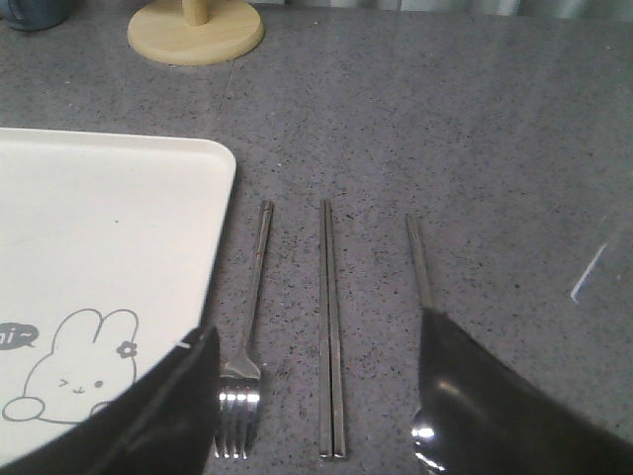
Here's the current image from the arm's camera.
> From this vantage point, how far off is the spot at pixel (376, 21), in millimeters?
Maybe 590 mm.
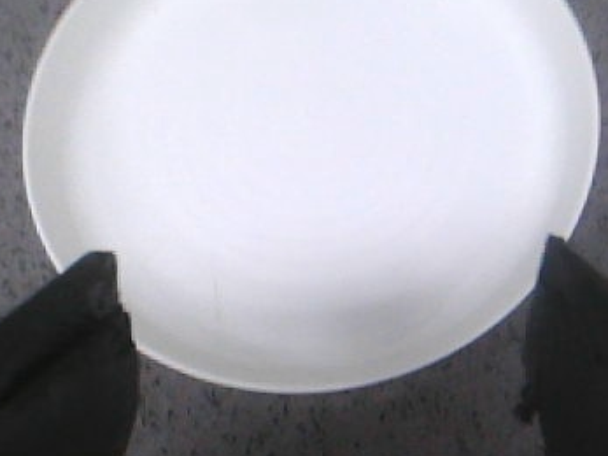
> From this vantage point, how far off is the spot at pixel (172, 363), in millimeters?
Maybe 251 mm.
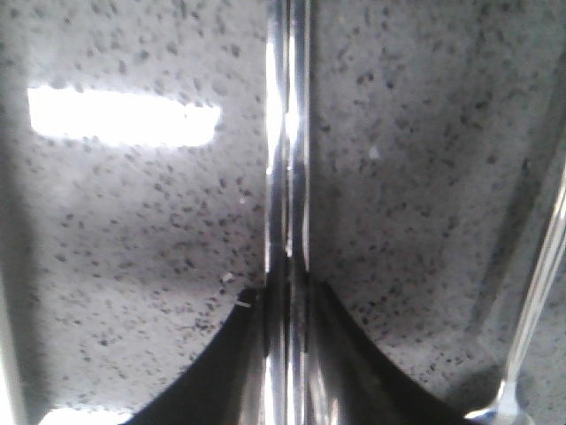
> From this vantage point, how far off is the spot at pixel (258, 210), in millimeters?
Maybe 117 mm.
